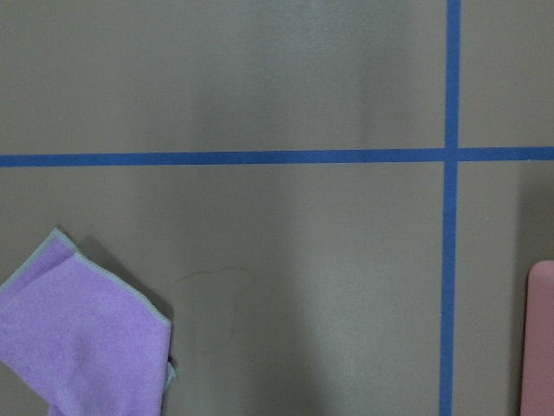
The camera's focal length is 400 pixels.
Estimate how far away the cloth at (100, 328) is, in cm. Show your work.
True span ~ 12.0 cm
Endpoints: (38, 394), (137, 290)
Apparent span = sqrt((137 - 38)**2 + (394 - 290)**2) = 144 px
Distance = focal length * true span / apparent span = 400 * 12.0 / 144 = 33.3 cm
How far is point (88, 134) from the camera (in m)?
0.328
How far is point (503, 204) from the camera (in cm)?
30.3
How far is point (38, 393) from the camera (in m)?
0.361
